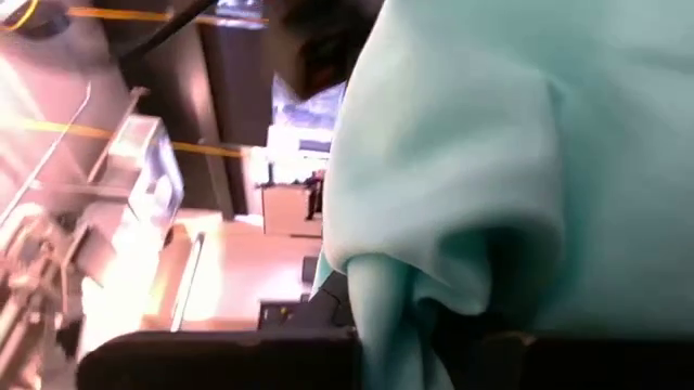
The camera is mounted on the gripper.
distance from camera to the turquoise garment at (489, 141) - 6.4 cm
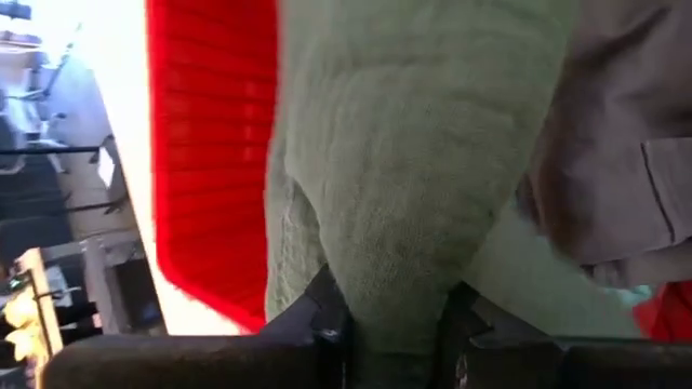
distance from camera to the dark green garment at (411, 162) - 8.4 cm
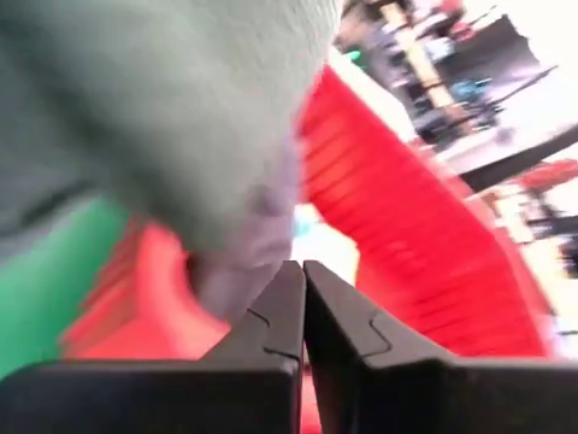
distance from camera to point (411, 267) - 74.1 cm
